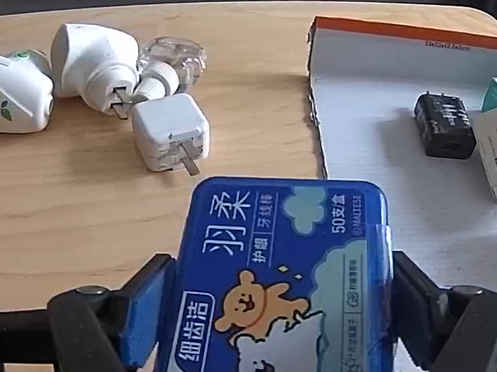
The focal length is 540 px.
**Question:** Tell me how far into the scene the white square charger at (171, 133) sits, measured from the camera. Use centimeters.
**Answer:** 30.3 cm

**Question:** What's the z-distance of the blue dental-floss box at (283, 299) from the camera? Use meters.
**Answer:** 0.126 m

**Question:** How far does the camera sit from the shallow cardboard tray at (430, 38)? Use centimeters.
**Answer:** 39.8 cm

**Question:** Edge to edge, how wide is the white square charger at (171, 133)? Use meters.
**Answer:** 0.044 m

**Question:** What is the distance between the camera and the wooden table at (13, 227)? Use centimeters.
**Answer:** 27.1 cm

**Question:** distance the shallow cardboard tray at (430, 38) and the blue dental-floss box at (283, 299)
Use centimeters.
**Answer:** 32.0 cm

